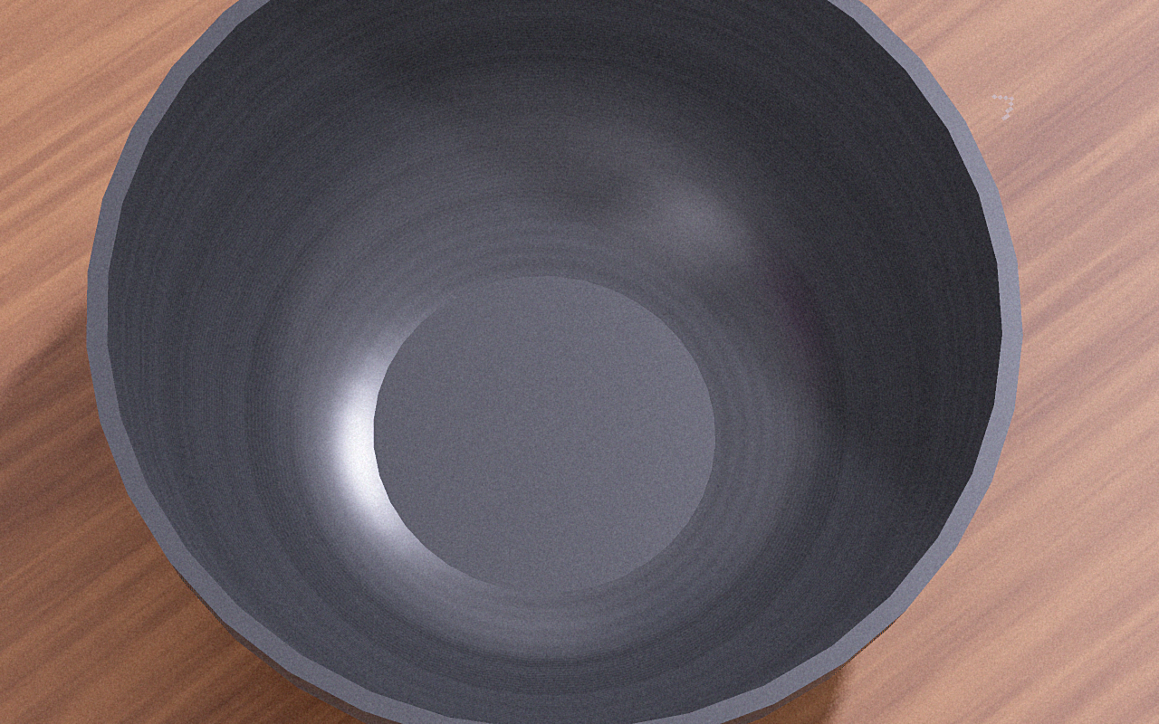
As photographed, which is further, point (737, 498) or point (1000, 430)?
point (737, 498)

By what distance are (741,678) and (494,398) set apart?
2.63 inches

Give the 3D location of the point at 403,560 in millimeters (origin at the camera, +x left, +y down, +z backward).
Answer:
(27, 30, -676)

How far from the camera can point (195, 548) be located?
25.22 inches

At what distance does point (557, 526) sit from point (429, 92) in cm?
7.1

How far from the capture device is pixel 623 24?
2.245ft

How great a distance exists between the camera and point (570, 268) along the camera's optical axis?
697mm

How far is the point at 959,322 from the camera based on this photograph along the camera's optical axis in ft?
2.166

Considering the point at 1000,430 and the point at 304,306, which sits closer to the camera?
the point at 1000,430

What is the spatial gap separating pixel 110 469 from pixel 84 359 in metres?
0.019

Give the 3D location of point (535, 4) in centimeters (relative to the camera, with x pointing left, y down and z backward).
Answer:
(0.7, -5.5, -68.2)

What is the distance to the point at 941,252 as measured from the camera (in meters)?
0.665

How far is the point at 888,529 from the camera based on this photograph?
2.159ft

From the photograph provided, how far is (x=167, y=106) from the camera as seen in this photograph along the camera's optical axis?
65.0 centimetres

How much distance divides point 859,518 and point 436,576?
6.5 centimetres

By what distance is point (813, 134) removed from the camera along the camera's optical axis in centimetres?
68.1
